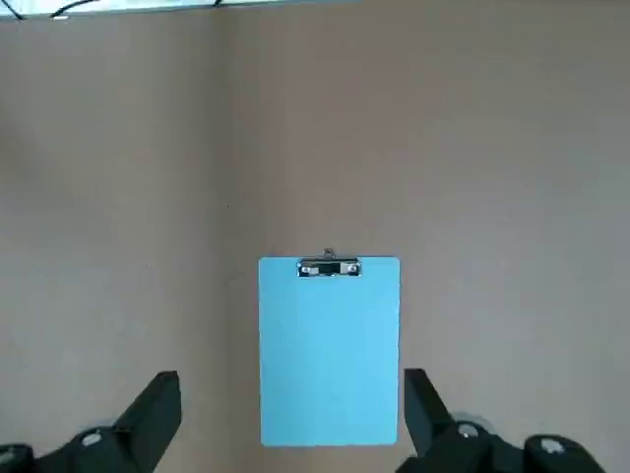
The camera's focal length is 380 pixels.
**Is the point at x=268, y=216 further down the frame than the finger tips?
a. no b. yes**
a

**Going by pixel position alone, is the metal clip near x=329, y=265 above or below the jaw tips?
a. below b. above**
b

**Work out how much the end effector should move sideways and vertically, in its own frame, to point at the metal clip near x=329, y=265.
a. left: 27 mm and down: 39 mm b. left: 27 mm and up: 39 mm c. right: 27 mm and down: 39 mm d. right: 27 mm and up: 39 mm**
c

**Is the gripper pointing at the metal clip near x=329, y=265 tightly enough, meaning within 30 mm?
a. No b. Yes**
a

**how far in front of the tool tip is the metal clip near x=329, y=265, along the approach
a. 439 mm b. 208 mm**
a

